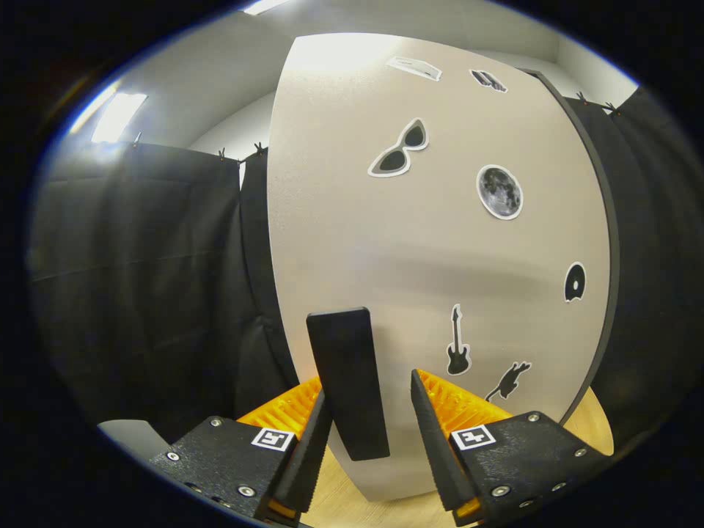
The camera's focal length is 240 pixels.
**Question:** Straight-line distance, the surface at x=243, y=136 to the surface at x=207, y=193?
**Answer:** Roughly 0.63 m

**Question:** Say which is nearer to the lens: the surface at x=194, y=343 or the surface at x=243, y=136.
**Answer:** The surface at x=194, y=343

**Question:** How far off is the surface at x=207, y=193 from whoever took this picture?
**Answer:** Roughly 1.13 m

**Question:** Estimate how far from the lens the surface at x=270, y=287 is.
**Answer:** Roughly 1.24 m

